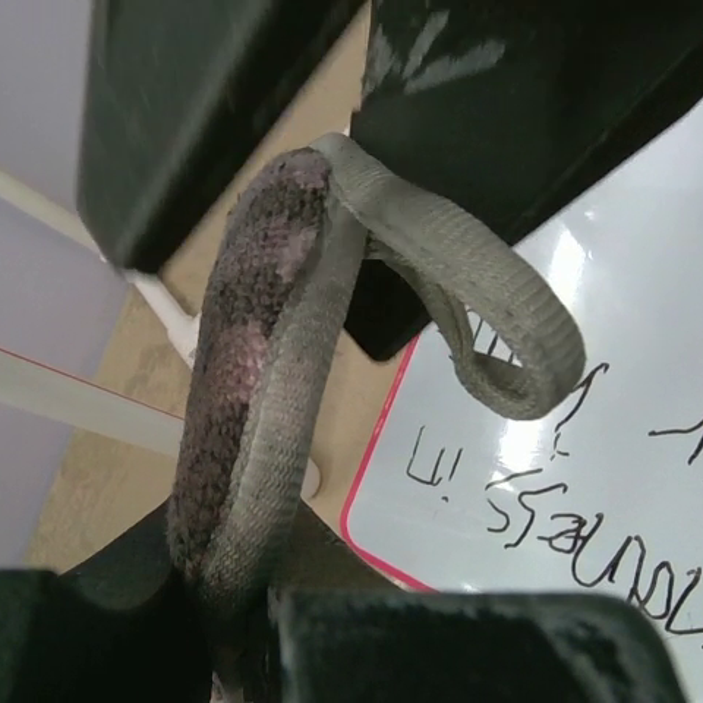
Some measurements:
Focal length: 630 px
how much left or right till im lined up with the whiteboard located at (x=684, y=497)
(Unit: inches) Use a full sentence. Measured sideways from the fingers, the position of the whiteboard located at (x=684, y=497) is 8.9in to the right.
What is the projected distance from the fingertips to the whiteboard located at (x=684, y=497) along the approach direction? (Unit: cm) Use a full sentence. In the pointing direction, the distance still to close between the jaws and the whiteboard located at (x=684, y=497) is 8.5cm.
